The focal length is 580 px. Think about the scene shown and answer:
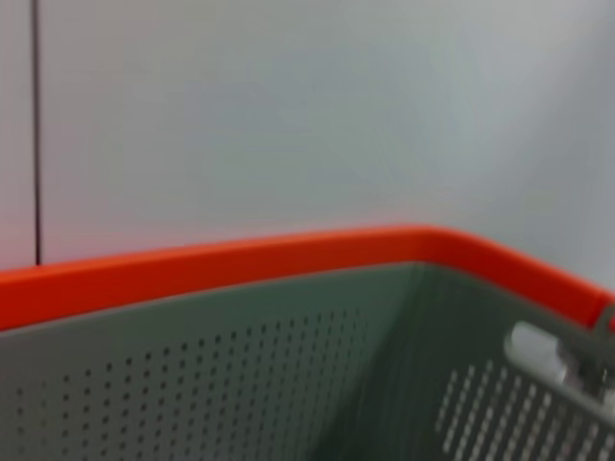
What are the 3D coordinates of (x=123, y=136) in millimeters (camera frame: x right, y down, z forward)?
(-79, -44, 262)

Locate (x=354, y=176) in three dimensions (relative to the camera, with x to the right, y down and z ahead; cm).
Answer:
(3.2, -3.5, 35.2)

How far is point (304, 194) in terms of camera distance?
336mm

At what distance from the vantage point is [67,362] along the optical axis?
0.896ft

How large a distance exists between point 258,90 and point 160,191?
6.9cm

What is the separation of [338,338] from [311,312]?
3.6 cm

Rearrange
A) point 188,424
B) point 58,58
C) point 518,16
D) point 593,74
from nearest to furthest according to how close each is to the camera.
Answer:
point 58,58, point 188,424, point 518,16, point 593,74

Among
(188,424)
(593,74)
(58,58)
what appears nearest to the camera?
(58,58)

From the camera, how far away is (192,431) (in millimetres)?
337

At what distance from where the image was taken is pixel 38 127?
0.790ft

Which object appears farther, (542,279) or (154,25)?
(542,279)

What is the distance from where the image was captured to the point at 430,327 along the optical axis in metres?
0.408

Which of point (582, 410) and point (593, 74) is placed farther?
point (593, 74)

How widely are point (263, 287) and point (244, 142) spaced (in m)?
0.083

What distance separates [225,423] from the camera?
0.350m

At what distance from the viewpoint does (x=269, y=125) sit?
0.304 metres

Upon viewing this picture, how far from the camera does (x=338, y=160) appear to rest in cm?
34.1

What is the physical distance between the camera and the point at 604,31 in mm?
445

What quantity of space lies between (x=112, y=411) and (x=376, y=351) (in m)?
0.185

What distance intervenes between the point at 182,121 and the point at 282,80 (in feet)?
0.189

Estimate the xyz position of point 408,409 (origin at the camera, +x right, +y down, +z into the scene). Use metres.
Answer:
(0.078, 0.127, 0.428)

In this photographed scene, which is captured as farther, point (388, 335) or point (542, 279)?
point (388, 335)

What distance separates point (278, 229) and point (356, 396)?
15.3cm
